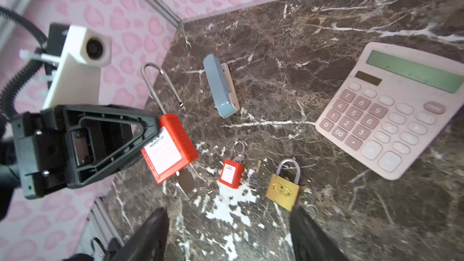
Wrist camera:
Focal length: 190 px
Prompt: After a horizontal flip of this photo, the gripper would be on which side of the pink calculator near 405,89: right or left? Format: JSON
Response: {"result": "right"}

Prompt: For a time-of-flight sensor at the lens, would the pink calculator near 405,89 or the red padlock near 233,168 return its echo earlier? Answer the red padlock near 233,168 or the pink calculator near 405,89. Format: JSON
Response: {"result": "the pink calculator"}

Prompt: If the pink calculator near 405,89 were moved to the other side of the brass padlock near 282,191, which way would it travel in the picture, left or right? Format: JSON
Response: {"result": "left"}

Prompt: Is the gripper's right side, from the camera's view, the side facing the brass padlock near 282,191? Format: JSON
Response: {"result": "yes"}

